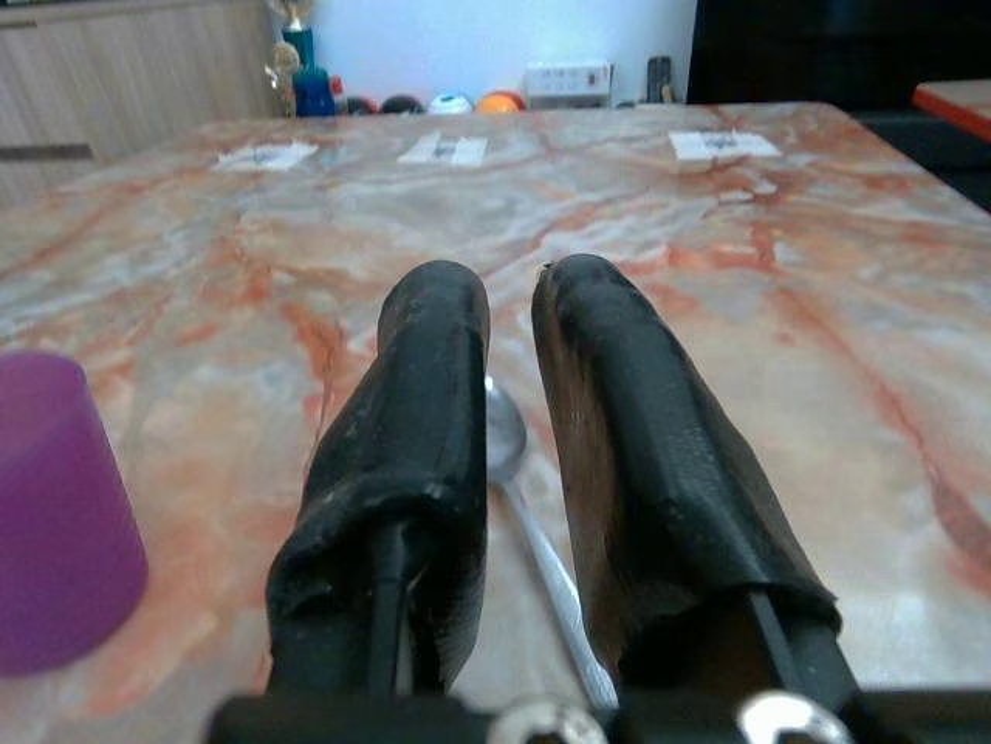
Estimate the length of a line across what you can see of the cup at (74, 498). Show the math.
Actual size ≈ 9.7 cm
Edges: (74, 361), (74, 661)
Size in the image = 661 − 361 = 300 px
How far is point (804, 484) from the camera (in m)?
0.25
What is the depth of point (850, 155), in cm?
62.5
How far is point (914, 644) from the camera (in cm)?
19.1
